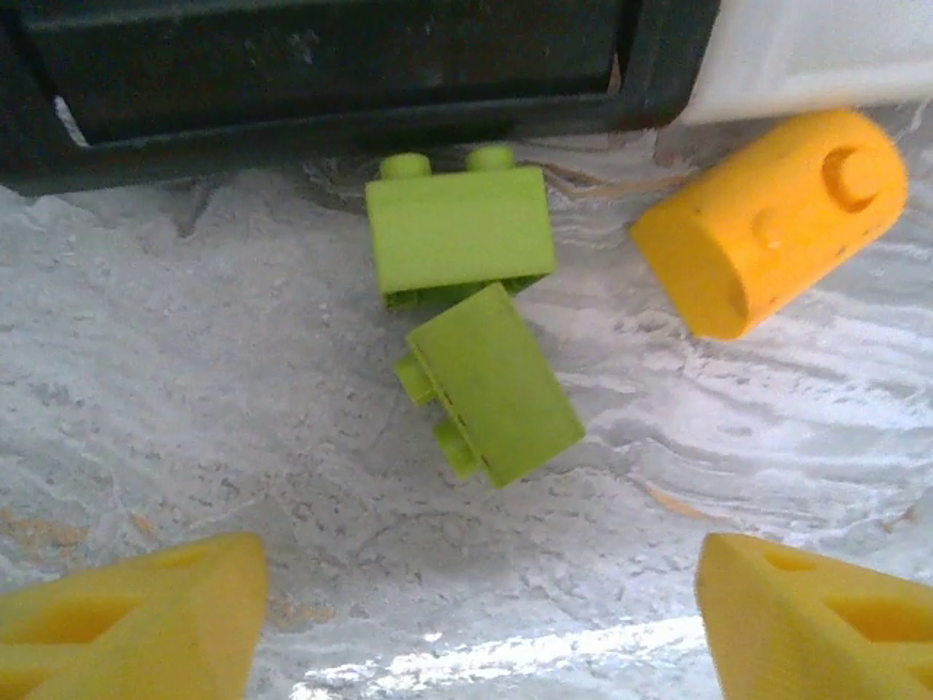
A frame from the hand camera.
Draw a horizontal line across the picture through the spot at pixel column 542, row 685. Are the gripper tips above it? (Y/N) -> Y
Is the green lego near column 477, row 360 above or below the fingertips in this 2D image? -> above
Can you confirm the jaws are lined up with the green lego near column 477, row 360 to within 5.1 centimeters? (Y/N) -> Y
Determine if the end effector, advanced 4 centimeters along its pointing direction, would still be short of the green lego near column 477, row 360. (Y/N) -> N
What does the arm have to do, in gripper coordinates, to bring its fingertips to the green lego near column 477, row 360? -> left by 0.1 centimeters, up by 2.7 centimeters, forward by 2.1 centimeters
